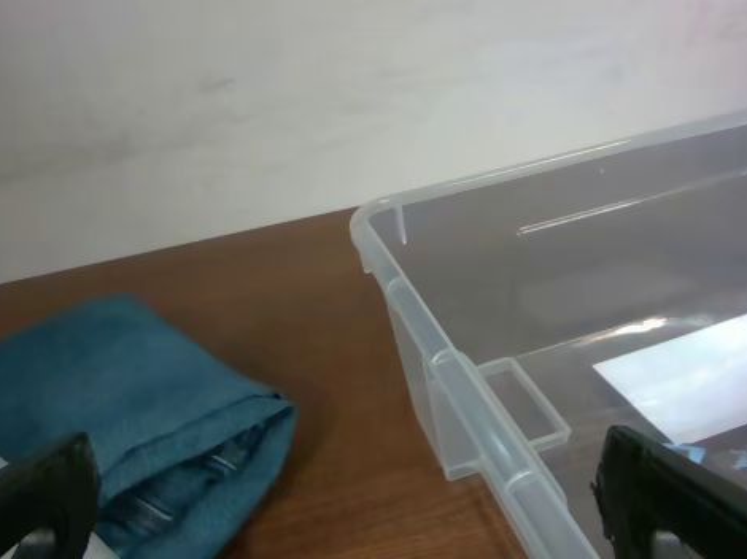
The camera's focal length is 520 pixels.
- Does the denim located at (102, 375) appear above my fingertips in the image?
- Yes.
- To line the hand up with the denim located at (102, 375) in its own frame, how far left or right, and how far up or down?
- Move the gripper 15.7 cm left and 12.6 cm down.
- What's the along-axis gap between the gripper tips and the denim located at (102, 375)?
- That'd be 19.0 cm.
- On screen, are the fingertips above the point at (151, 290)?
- No.
